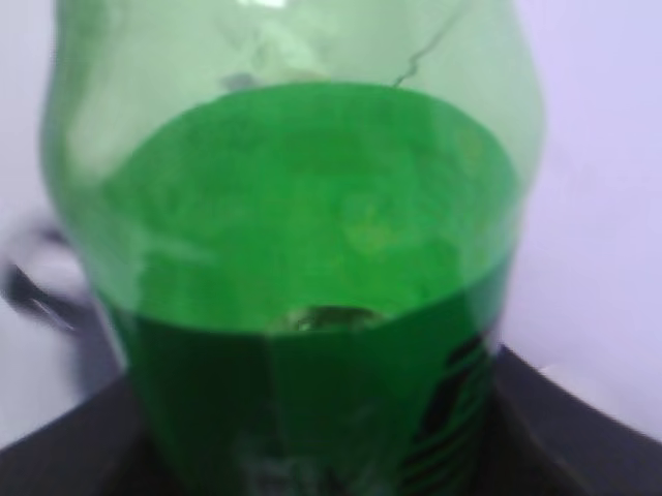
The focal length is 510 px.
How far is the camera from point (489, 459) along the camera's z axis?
7.3 centimetres

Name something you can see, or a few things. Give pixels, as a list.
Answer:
- sprite [299,259]

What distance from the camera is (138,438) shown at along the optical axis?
6.7cm

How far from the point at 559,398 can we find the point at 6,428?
0.190 meters

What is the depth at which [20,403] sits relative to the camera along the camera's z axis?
188mm

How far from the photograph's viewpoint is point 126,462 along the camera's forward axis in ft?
0.202

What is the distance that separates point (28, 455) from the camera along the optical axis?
0.210 feet

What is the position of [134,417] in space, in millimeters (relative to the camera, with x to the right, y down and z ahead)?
(-28, 27, 73)

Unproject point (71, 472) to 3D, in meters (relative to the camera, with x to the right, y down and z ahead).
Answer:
(-0.030, 0.028, 0.059)

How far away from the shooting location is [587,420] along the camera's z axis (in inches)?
2.80

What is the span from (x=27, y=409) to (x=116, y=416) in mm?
142

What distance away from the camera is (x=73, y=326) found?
21.1 centimetres

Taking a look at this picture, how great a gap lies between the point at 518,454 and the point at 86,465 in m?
0.052

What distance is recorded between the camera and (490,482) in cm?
7.2
